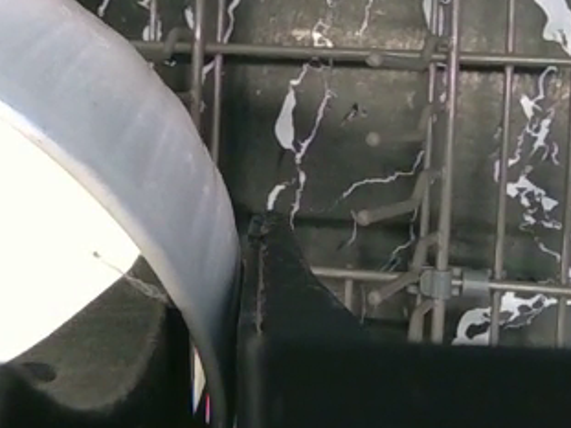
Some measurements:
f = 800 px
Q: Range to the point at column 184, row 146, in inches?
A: Roughly 4.1 inches.
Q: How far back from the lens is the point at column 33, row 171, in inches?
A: Roughly 5.9 inches.
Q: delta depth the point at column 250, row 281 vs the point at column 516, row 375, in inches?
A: Roughly 2.8 inches.
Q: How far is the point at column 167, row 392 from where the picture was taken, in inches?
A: Roughly 2.7 inches.
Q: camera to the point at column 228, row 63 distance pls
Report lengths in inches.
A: Roughly 14.2 inches.
